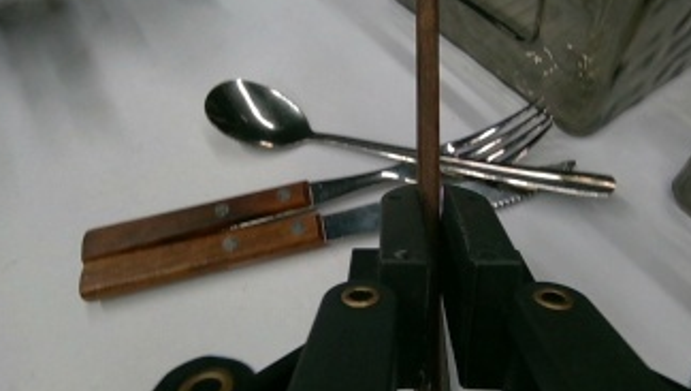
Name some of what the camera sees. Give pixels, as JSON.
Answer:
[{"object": "brown chopstick", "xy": [425, 60]}]

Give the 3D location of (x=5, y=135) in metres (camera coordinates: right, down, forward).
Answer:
(-0.185, -0.033, 0.267)

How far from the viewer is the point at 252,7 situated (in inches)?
11.49

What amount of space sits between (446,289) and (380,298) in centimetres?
2.2

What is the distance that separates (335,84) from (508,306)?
0.187m

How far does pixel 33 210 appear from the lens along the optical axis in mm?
233

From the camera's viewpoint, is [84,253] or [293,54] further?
[293,54]

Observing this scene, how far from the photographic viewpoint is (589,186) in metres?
0.167

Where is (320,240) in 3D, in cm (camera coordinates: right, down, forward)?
(-0.9, 1.7, 18.3)

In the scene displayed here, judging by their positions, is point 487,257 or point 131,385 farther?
point 131,385

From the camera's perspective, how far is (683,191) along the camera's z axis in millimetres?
162

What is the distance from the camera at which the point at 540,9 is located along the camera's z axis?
169 mm

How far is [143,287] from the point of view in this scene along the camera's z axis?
19.2 cm

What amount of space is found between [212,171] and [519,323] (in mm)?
184

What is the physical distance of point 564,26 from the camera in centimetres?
16.3

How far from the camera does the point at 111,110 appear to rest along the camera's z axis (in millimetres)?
263

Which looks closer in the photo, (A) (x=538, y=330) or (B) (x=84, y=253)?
(A) (x=538, y=330)

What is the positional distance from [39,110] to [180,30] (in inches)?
3.56
